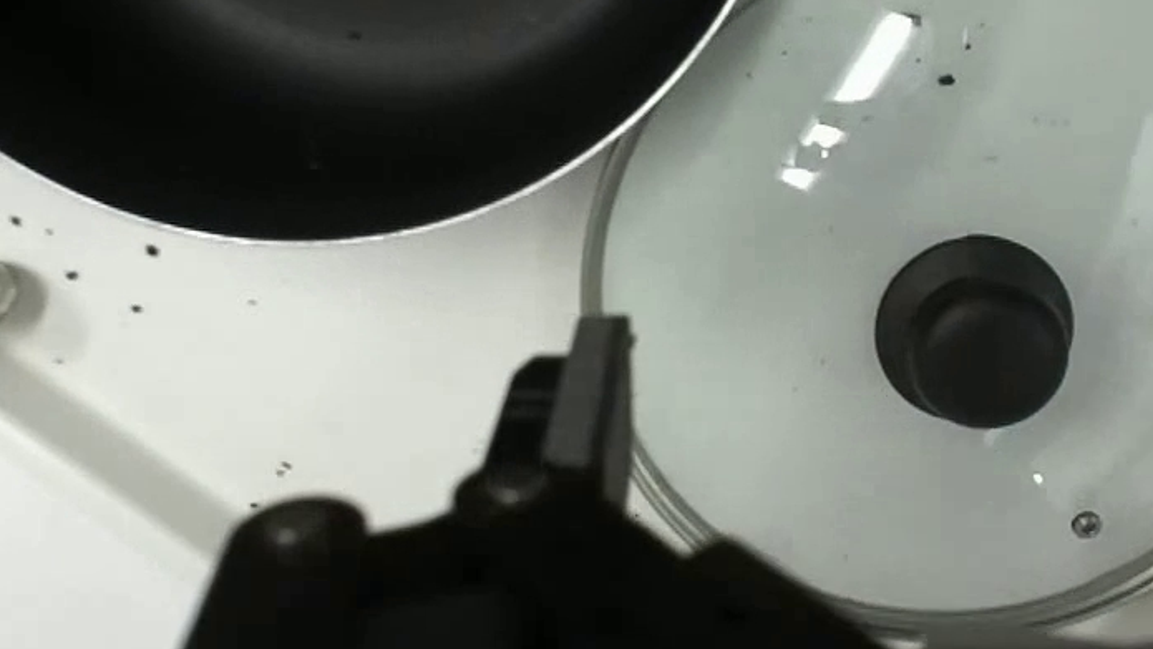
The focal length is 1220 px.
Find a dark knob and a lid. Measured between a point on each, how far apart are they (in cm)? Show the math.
Dark knob: at (974, 316), depth ≈ 37.8 cm
Lid: at (968, 233), depth ≈ 40.5 cm
Offset across the image ≈ 2.6 cm
Depth offset = 40.5 - 37.8 = 2.7 cm
Straight-line distance = √(offset across the image² + depth offset²) = √(2.6² + 2.7²) = 3.7 cm
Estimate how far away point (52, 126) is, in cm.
32.3
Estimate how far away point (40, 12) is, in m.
0.355
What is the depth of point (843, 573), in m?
0.443
